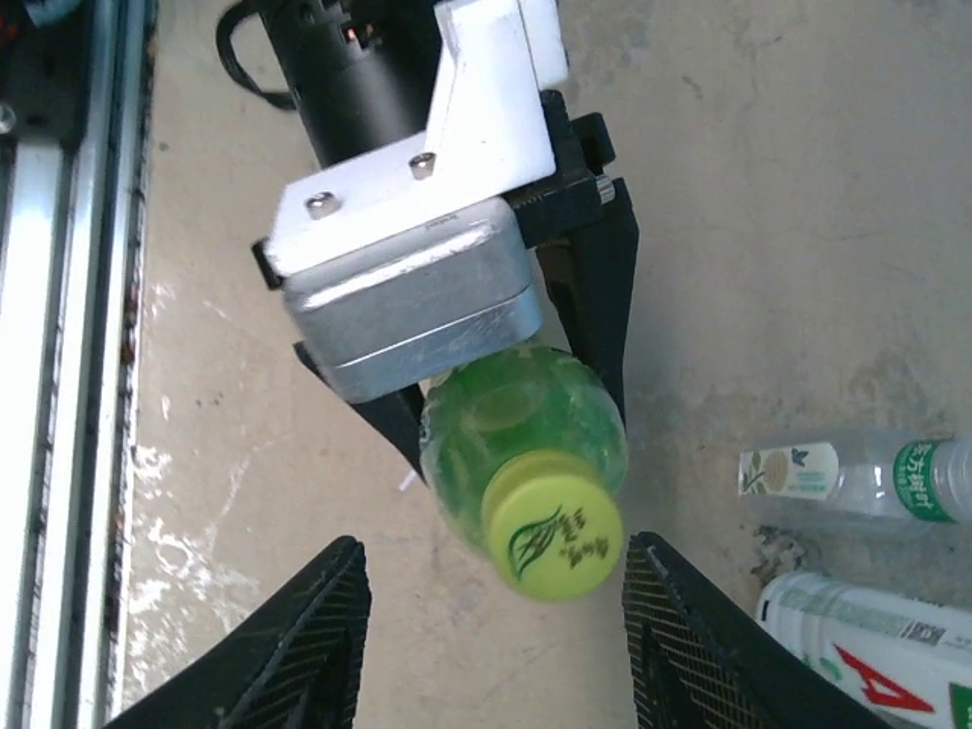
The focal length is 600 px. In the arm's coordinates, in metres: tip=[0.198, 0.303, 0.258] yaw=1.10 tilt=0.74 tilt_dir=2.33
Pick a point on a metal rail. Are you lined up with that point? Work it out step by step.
Metal rail: at (61, 378)
Spot straight below the gripper: (368, 507)
Gap right in the image: about -0.159 m
Gap up in the image: about 0.068 m
Image right, in the arm's axes = (cos(yaw), sin(yaw)) = (cos(1.10), sin(1.10)) = (0.454, 0.891)
Image up, in the arm's axes = (-sin(yaw), cos(yaw)) = (-0.891, 0.454)
Move = gap right * image right + gap up * image up = -0.159 * (0.454, 0.891) + 0.068 * (-0.891, 0.454) = (-0.133, -0.111) m
Goal = tip + move = (0.198, 0.303) + (-0.133, -0.111) = (0.065, 0.192) m
Length of the move = sqrt((-0.133)^2 + (-0.111)^2) = 0.173 m
Lined up (within 0.02 m)? 0.173 >= 0.02, so no
